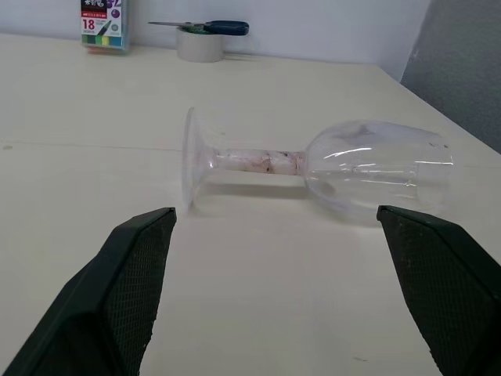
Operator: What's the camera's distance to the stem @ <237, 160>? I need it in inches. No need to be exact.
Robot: 8 in
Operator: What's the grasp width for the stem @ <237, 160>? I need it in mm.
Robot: 15 mm
